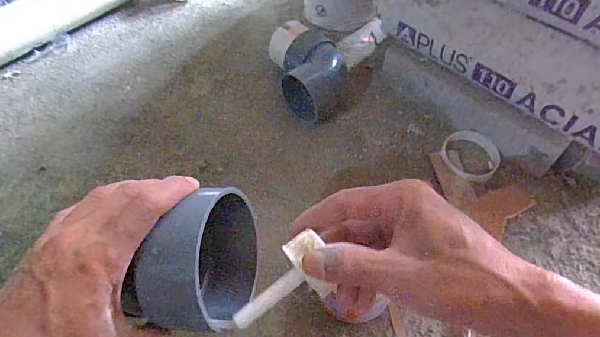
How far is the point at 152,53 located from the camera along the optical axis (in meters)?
0.885

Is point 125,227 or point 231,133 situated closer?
point 125,227

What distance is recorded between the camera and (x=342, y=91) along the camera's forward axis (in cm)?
74.9

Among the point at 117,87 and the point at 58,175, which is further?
the point at 117,87

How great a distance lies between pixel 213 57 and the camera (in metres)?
0.870

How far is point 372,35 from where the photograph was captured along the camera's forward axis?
0.908 m

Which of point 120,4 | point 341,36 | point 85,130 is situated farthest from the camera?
point 120,4

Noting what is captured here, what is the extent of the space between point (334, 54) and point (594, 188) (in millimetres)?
483

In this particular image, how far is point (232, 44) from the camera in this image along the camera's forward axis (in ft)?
2.955

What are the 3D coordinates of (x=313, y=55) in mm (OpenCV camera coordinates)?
(24, -206, 743)

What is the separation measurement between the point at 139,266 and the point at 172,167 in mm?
454

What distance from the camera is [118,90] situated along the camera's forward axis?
804 mm

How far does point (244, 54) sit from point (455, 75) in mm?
432

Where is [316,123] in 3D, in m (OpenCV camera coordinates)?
(0.029, -0.081, 0.734)

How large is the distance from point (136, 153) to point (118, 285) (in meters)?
0.509

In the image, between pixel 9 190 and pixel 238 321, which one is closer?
pixel 238 321

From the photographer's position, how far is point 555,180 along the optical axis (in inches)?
25.59

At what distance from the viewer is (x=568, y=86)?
56.4 centimetres

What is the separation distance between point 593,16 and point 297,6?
628mm

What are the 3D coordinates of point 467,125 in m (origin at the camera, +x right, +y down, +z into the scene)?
(0.286, -0.074, 0.699)

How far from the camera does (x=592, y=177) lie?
65.3 cm

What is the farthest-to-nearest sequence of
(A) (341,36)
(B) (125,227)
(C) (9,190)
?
(A) (341,36), (C) (9,190), (B) (125,227)

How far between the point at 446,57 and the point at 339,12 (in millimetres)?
305
